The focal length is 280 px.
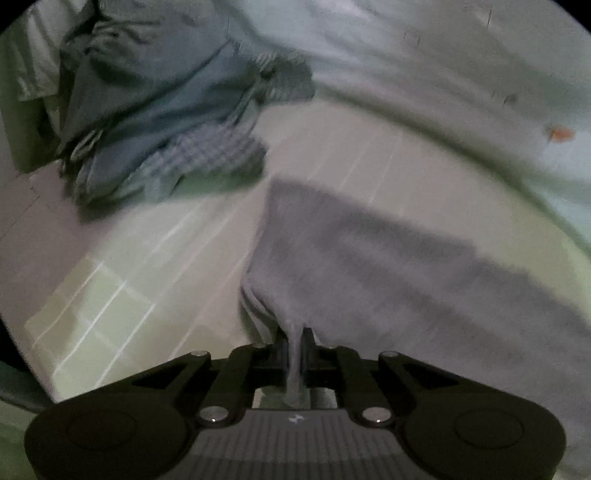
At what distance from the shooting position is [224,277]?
225mm

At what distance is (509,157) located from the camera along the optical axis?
37.8 centimetres

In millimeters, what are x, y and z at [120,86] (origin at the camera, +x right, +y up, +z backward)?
(-194, 196, -209)

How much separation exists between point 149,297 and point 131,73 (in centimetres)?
24.4

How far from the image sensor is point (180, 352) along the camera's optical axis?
0.182 m

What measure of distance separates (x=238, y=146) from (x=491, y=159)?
473 millimetres

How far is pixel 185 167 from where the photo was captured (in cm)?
24.7

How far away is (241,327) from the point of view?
202mm

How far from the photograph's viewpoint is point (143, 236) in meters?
0.235

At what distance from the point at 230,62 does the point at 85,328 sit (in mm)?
337

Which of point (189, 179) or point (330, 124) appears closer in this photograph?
point (189, 179)

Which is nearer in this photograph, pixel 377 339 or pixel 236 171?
pixel 377 339

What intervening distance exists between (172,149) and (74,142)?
0.408ft

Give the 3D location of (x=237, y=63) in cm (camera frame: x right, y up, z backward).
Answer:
(-7.6, 25.8, -27.9)

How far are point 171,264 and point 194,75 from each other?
8.86 inches

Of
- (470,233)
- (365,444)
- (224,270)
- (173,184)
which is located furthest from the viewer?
(470,233)

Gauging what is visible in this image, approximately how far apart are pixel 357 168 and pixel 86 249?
0.338 m

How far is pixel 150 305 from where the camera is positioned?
199 millimetres

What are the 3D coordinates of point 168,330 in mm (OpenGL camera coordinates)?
(-98, -50, -191)

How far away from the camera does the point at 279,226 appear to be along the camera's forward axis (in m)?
0.255

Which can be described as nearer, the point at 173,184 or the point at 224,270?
the point at 224,270

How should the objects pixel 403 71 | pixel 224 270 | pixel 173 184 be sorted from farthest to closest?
pixel 403 71 > pixel 173 184 > pixel 224 270

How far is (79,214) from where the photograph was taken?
0.782 ft
